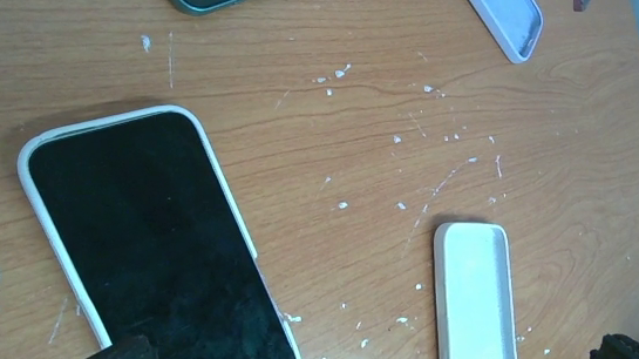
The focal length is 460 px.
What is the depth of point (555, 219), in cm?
43.6
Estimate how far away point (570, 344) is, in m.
0.422
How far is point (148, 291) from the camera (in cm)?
19.4
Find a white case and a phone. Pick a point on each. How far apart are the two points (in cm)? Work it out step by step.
White case: pixel (66, 130), depth ≈ 18.5 cm
Phone: pixel (129, 194), depth ≈ 19.6 cm
Gap in the image plane ≈ 3.3 cm
Depth gap = 19.6 - 18.5 = 1.1 cm
Total distance = √(gap in the image plane² + depth gap²) = √(3.3² + 1.1²) = 3.5 cm
